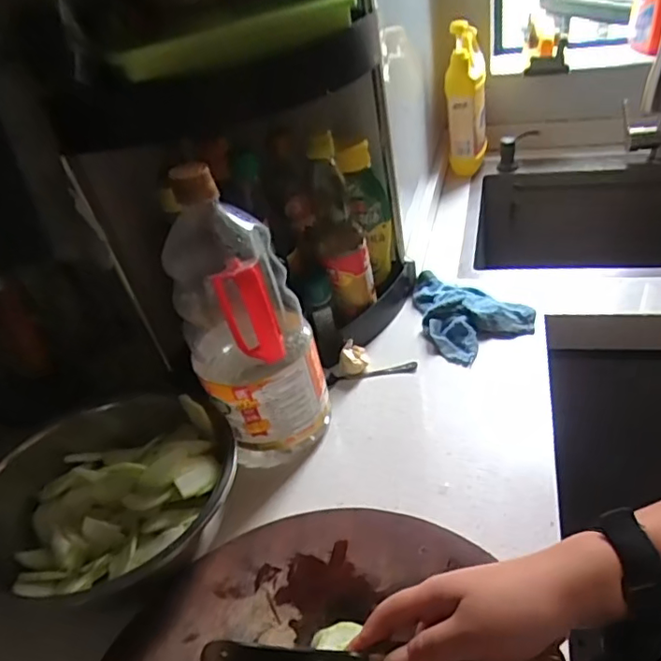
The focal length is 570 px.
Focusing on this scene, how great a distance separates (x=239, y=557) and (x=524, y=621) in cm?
27.4

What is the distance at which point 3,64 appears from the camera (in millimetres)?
486

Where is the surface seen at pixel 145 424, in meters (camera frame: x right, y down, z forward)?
(-0.179, 0.098, 0.590)

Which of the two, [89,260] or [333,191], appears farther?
[333,191]

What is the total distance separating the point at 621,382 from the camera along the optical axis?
0.782 metres

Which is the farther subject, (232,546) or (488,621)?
(232,546)

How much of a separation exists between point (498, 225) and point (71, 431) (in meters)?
0.909

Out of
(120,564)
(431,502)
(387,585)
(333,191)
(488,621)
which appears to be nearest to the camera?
(488,621)

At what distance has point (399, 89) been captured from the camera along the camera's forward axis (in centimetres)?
99.6

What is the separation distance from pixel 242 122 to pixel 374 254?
0.711 feet

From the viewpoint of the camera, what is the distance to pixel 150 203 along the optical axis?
0.655 metres

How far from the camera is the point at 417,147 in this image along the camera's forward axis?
1042 millimetres

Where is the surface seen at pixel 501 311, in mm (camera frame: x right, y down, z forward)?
(226, -23, 720)

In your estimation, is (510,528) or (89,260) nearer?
(510,528)

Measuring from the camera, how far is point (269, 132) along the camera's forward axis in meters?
0.683

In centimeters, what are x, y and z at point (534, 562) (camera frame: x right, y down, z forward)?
(11.6, 13.1, 29.3)

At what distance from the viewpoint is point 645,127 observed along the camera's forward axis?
992mm

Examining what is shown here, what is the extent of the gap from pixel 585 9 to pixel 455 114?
58.9 cm

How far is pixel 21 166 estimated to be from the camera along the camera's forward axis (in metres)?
0.512

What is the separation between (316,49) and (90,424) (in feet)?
1.389

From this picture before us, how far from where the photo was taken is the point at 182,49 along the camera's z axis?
1.674ft

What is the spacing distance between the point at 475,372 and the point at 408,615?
408 mm

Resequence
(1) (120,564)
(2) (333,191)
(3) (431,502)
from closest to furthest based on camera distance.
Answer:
(1) (120,564) → (3) (431,502) → (2) (333,191)
